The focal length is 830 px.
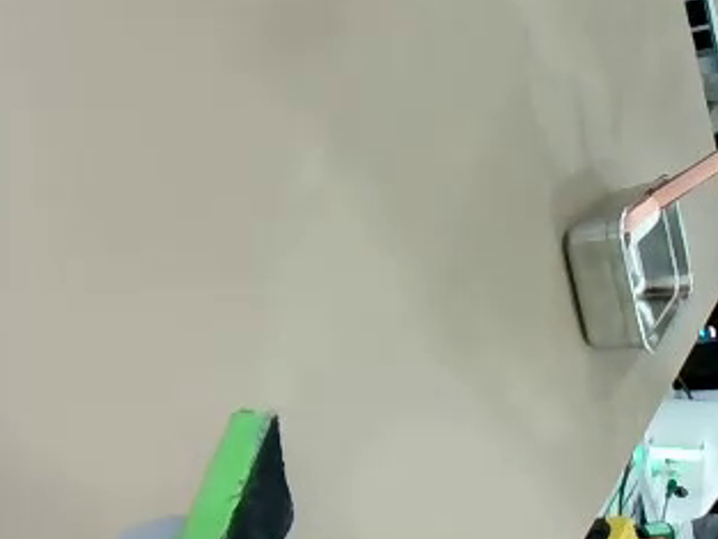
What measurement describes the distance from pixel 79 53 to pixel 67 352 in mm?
116

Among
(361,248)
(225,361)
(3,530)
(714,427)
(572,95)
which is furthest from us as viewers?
(714,427)

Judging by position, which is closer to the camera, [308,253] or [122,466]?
[122,466]

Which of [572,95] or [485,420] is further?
[572,95]

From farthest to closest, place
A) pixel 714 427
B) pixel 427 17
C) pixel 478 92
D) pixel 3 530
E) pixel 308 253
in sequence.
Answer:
pixel 714 427, pixel 478 92, pixel 427 17, pixel 308 253, pixel 3 530

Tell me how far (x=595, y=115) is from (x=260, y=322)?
489 mm

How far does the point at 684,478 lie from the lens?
3.707 feet

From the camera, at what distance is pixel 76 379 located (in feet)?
0.994

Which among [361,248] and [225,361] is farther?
[361,248]

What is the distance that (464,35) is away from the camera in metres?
0.567

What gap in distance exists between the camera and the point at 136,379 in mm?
324

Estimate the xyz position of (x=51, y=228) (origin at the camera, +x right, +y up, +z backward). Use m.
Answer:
(-0.116, 0.014, -0.301)

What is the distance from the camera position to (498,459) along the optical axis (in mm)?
544

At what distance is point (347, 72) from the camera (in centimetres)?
45.4

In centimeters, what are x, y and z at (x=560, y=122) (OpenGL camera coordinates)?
(17.0, 12.4, -68.5)

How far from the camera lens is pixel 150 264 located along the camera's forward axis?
13.26 inches

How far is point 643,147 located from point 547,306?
1.105ft

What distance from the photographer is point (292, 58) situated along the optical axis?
42.0 centimetres

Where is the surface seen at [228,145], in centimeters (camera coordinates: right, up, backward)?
(-6.1, 5.6, -37.9)

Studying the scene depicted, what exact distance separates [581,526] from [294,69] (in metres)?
0.430

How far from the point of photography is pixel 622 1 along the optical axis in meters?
0.882

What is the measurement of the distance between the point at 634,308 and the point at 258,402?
37.0 centimetres

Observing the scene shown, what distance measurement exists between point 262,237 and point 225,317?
0.045 metres
